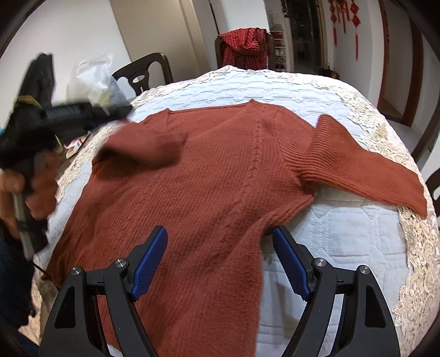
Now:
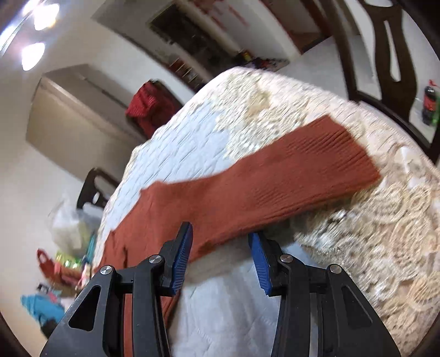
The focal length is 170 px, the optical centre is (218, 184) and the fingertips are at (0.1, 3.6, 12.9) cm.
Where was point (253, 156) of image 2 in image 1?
[386, 159]
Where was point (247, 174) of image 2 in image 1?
[384, 165]
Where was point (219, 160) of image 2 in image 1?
[358, 140]
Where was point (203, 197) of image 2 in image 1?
[356, 153]
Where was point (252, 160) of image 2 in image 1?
[384, 160]
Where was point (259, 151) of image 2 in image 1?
[387, 159]
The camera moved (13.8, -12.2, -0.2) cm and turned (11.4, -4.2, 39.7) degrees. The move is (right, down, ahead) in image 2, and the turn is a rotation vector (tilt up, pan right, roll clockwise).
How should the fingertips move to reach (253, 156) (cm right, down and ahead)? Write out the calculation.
Match in image 1: (386, 159)
Lens distortion: too large to triangulate
Estimated depth ≈ 14.4 cm
Right of the camera ≈ 3.1 cm
Down from the camera ≈ -2.5 cm
Offset = (right, down, depth) - fingertips = (3.1, -2.5, 14.4) - (0.1, 3.6, 12.9) = (3.0, -6.1, 1.5) cm
Is that point where the fingertips would close? no
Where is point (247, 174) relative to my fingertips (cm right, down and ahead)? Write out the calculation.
Match in image 1: (384, 165)
Lens distortion: too large to triangulate
Estimated depth ≈ 13.7 cm
Right of the camera = (x - centre x) · depth / focal length = (247 - 218) · 13.7 / 170 = 2.3 cm
Down from the camera = (y - centre y) · depth / focal length = (174 - 184) · 13.7 / 170 = -0.8 cm
Offset = (right, down, depth) - fingertips = (2.3, -0.8, 13.7) - (0.1, 3.6, 12.9) = (2.2, -4.4, 0.8) cm
Is that point where the fingertips would close? no
